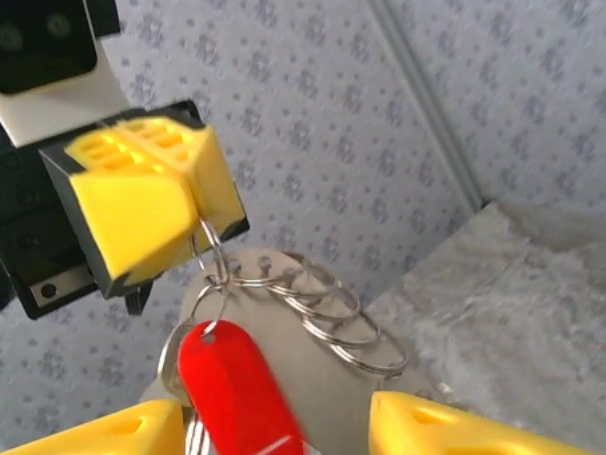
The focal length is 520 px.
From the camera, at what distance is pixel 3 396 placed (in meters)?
0.73

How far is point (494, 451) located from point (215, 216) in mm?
102

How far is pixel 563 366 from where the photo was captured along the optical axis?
585mm

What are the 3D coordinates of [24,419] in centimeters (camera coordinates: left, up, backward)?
(41.3, -28.6, -74.7)

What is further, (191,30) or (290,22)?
(290,22)

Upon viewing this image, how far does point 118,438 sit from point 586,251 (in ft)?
2.51

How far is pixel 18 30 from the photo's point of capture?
18.0cm

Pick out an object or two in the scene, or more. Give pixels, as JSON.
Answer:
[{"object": "thin grey metal keyring", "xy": [337, 326]}]

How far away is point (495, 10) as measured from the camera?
725 mm

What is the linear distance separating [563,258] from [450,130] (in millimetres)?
326

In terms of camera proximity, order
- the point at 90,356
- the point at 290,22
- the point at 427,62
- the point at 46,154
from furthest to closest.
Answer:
the point at 427,62
the point at 290,22
the point at 90,356
the point at 46,154

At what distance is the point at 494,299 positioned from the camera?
738mm

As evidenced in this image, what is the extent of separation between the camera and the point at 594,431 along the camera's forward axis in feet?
1.66

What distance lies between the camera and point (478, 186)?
3.288ft

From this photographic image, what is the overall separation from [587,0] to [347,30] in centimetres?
37.3

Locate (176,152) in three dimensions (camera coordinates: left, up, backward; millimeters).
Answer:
(39, 23, -160)

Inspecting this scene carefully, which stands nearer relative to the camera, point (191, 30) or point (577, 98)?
point (577, 98)

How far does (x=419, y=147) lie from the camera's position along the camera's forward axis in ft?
3.17
